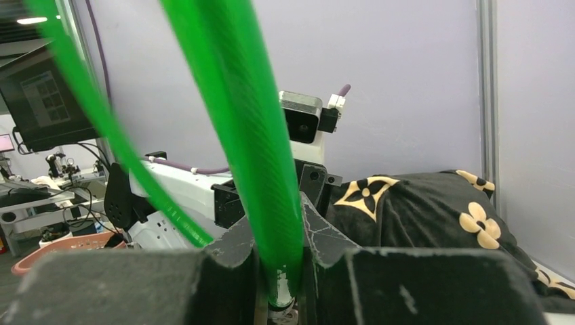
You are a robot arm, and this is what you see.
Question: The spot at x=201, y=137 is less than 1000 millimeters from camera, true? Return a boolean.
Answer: true

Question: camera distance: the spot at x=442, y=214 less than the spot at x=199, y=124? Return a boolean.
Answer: true

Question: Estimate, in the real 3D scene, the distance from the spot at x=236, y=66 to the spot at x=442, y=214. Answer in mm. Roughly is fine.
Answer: 663

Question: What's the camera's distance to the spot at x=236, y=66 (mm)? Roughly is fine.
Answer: 58

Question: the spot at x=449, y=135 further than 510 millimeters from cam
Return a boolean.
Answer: true

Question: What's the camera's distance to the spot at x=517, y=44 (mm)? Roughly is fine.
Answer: 693

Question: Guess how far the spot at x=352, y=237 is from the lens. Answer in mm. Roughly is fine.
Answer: 611

